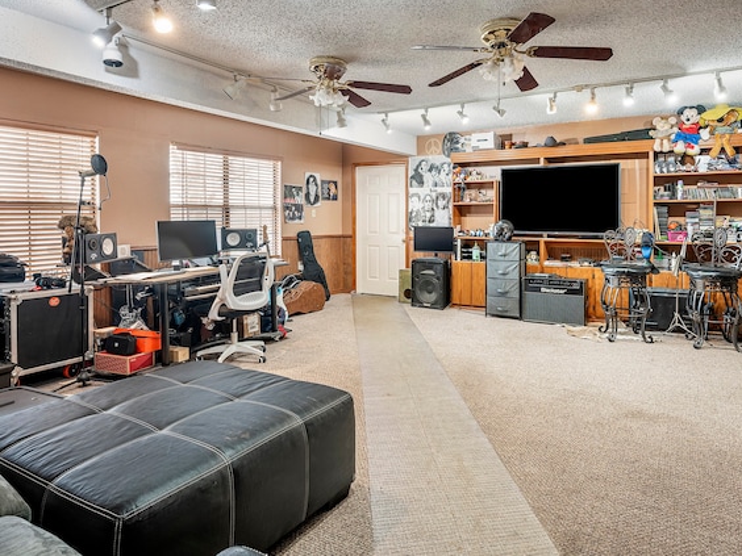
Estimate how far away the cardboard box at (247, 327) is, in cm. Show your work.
Opposite edges: (249, 313), (249, 338)
Physical size ~ 25.8 cm
Size in pixels = 338 - 313 = 25 px
Focal length ~ 490 px
Depth = focal length * physical size / size in pixels = 490 * 25.8 / 25 = 505.7 cm
